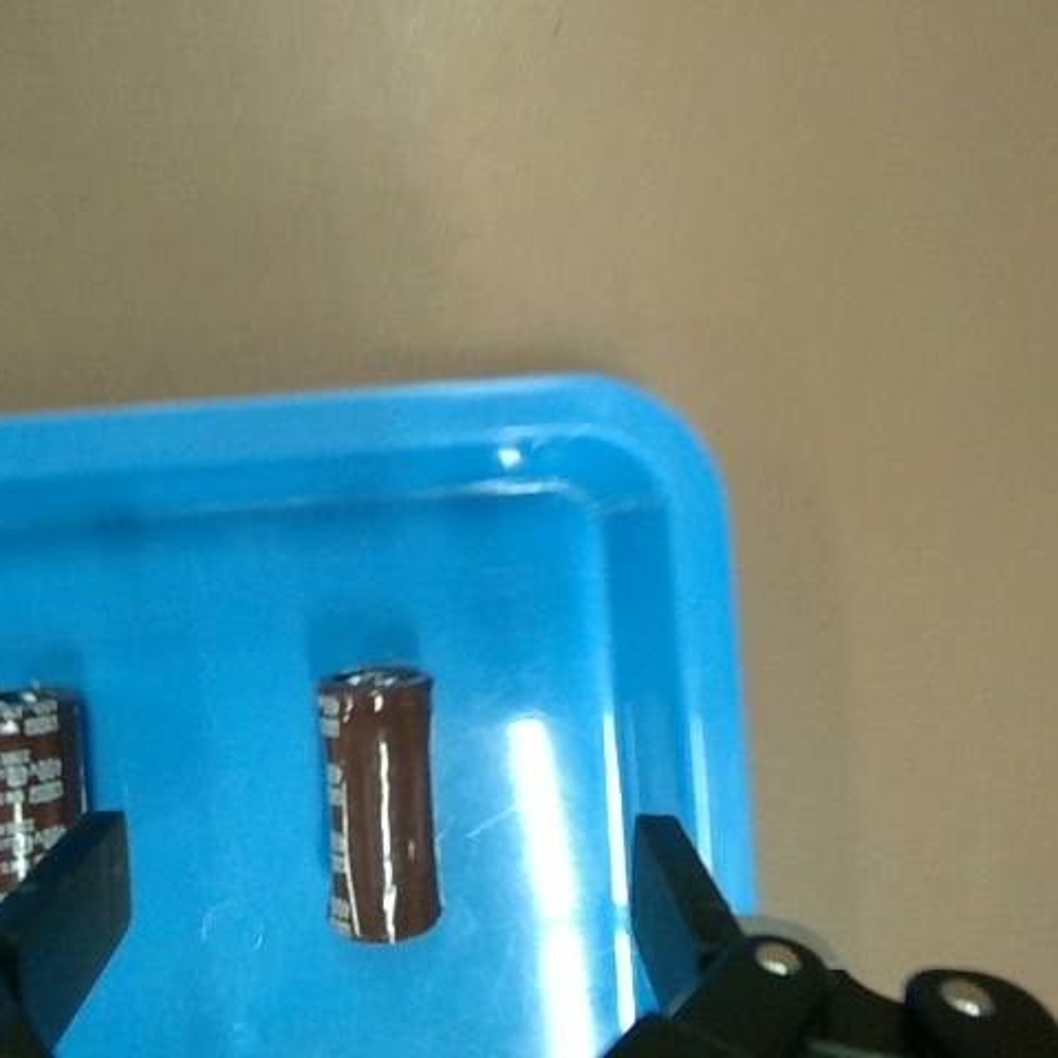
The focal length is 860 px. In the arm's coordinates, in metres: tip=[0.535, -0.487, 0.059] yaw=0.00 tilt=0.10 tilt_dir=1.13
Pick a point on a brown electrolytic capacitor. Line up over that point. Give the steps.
Brown electrolytic capacitor: at (382, 805)
Where the gripper would land: (384, 807)
Error right in the picture ≈ -0.001 m
Error up in the picture ≈ 0.001 m
Picture right, in the arm's axes = (cos(yaw), sin(yaw)) = (cos(0.00), sin(0.00)) = (1.000, 0.000)
Picture up, in the arm's axes = (-sin(yaw), cos(yaw)) = (0.000, 1.000)
Move = error right * picture right + error up * picture up = -0.001 * (1.000, 0.000) + 0.001 * (0.000, 1.000) = (-0.001, 0.001) m
New position = tip + move = (0.535, -0.487) + (-0.001, 0.001) = (0.534, -0.486) m
Distance to move = sqrt((-0.001)^2 + 0.001^2) = 0.001 m
Lined up already (within 0.02 m)? 0.001 < 0.02, so yes
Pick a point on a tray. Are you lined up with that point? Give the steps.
Tray: at (276, 430)
Where the gripper would land: (384, 807)
Error right in the picture ≈ -0.023 m
Error up in the picture ≈ 0.087 m
Picture right, in the arm's axes = (cos(yaw), sin(yaw)) = (cos(0.00), sin(0.00)) = (1.000, 0.000)
Picture up, in the arm's axes = (-sin(yaw), cos(yaw)) = (0.000, 1.000)
Move = error right * picture right + error up * picture up = -0.023 * (1.000, 0.000) + 0.087 * (0.000, 1.000) = (-0.023, 0.087) m
New position = tip + move = (0.535, -0.487) + (-0.023, 0.087) = (0.512, -0.400) m
Distance to move = sqrt((-0.023)^2 + 0.087^2) = 0.090 m
Lined up (within 0.02 m)? 0.090 >= 0.02, so no
